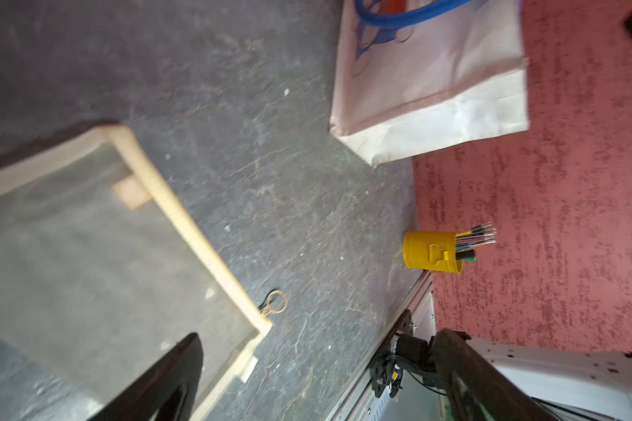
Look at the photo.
### Distance of the blue handle from the gripper fingertips? No need to be exact. Don't use digits.
Thirty-three centimetres

